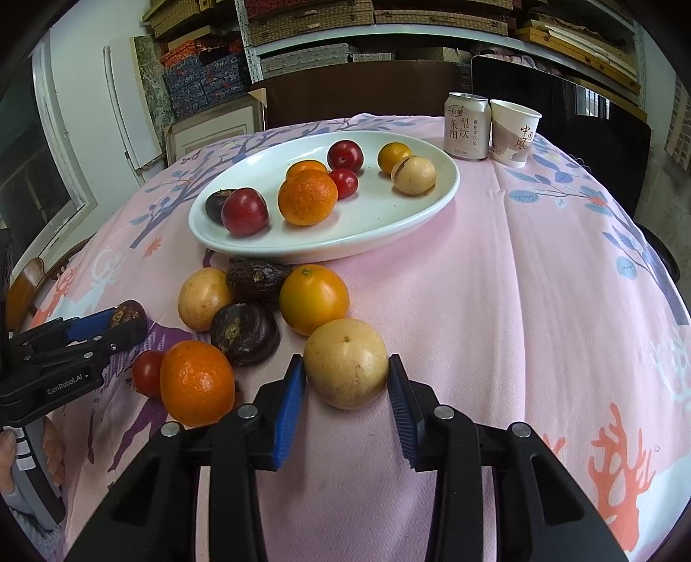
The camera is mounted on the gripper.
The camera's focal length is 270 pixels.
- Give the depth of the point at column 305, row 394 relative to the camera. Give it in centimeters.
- 12.9 centimeters
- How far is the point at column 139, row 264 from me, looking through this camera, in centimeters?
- 23.4 centimeters
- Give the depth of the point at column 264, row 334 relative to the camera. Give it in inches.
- 5.3 inches
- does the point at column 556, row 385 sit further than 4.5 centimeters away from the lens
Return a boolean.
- true
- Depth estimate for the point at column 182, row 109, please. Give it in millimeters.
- 1022 millimeters
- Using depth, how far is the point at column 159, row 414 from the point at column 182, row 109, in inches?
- 65.6 inches
